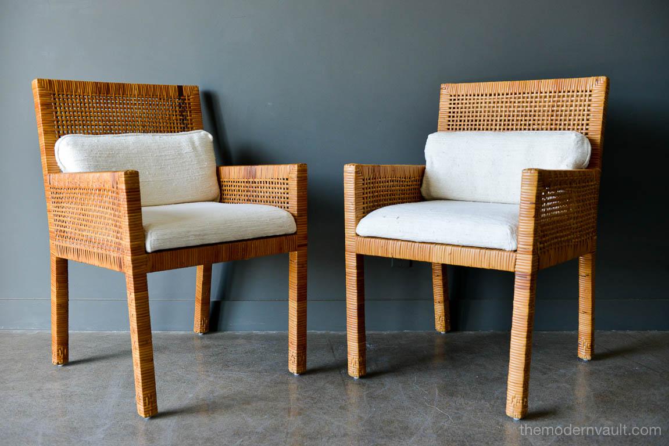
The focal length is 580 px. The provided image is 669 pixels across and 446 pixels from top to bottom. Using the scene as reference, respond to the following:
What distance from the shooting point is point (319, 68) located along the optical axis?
2279 millimetres

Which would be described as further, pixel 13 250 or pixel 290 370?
pixel 13 250

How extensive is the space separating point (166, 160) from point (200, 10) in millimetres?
682

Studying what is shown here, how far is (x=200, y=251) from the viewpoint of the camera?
1588 mm

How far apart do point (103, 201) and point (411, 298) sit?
127 cm

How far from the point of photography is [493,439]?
1407 mm

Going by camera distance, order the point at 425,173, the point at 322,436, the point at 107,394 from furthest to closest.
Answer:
the point at 425,173
the point at 107,394
the point at 322,436

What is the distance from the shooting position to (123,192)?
1441 mm

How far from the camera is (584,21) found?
7.18 feet

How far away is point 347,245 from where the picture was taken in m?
1.80

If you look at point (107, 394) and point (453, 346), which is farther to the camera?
point (453, 346)

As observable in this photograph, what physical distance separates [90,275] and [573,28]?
2.12 meters

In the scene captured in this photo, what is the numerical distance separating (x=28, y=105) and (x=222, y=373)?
1.33 metres

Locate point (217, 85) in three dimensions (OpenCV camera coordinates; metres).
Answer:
(-0.46, -0.54, 2.30)

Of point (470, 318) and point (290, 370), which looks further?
point (470, 318)

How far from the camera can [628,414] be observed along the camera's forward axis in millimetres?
1539

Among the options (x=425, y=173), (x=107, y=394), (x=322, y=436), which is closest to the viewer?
(x=322, y=436)

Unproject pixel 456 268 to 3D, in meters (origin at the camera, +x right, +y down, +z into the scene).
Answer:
(0.49, 0.18, 2.35)

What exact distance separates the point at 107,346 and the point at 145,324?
29.1 inches

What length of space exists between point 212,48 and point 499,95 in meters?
1.11

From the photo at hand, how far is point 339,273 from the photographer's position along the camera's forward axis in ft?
7.73

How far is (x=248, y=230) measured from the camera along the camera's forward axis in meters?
1.70

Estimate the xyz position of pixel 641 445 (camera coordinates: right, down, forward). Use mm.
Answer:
(722, 525, 1373)
